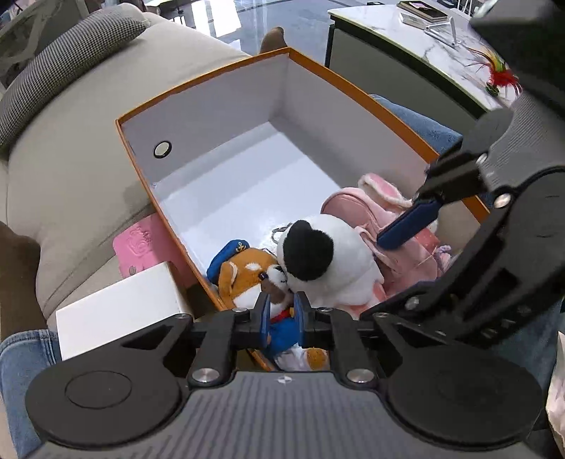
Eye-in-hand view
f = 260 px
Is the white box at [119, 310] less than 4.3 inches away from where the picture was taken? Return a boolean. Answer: false
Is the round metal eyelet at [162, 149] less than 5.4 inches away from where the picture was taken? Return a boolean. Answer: false
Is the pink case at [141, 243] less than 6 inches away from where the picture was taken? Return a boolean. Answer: false
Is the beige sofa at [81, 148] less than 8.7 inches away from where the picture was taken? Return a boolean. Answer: false
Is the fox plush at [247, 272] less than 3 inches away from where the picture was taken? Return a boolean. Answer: false
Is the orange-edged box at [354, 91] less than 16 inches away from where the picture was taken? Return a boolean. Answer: true
